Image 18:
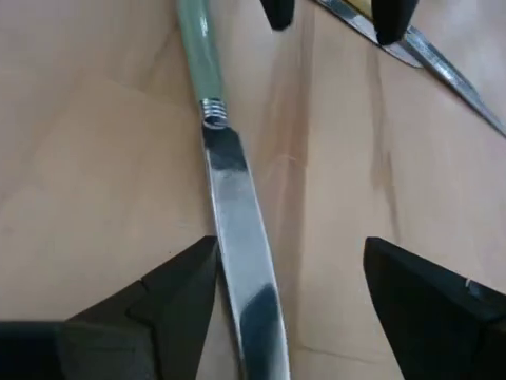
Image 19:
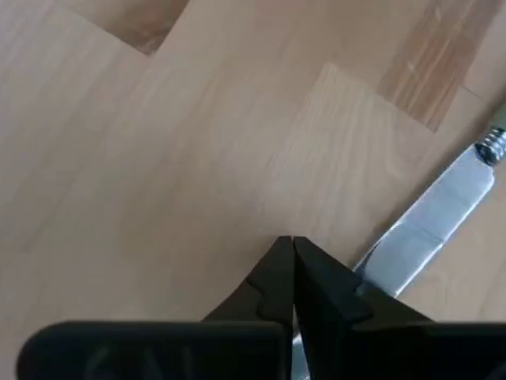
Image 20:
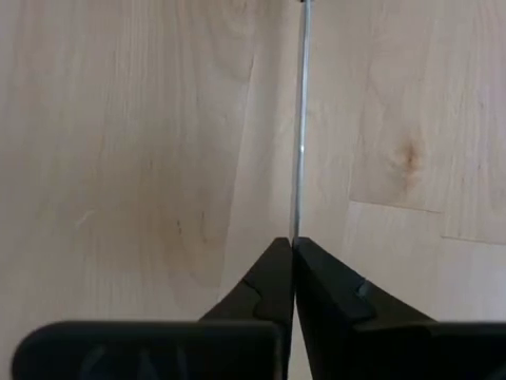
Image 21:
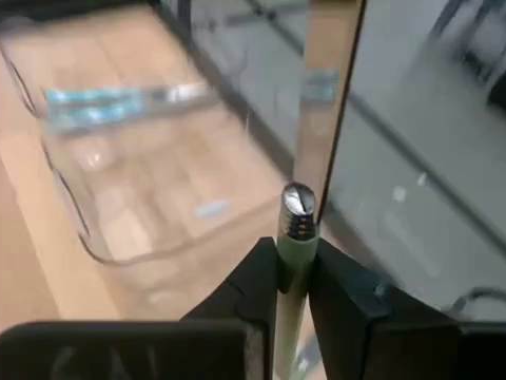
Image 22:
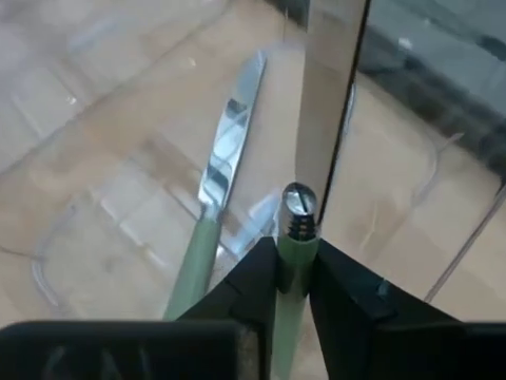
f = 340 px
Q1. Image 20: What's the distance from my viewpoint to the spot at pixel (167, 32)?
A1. Estimated at 11.5 cm.

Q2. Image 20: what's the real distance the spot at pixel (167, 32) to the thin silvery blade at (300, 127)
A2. Close to 5.7 cm.

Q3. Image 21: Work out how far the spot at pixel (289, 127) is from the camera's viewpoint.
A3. 47.6 cm or so.

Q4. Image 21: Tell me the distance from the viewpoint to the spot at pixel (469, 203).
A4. Roughly 165.9 cm from the viewpoint.

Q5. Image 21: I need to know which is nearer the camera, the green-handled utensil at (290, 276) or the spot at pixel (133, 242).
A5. The green-handled utensil at (290, 276).

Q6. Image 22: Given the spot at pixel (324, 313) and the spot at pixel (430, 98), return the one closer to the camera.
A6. The spot at pixel (324, 313) is closest.

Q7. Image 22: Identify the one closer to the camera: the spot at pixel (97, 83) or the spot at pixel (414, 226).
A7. Should be the spot at pixel (414, 226).

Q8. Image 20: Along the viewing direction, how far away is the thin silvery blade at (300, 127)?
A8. About 12.7 cm.

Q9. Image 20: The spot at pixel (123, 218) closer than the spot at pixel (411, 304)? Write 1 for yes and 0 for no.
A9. 1

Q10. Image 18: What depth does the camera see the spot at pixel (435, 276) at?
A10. Approximately 7.6 cm.

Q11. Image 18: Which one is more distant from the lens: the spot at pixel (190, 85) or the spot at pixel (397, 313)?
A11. Farther: the spot at pixel (190, 85)

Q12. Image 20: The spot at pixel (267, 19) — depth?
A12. I'd say 12.3 cm.

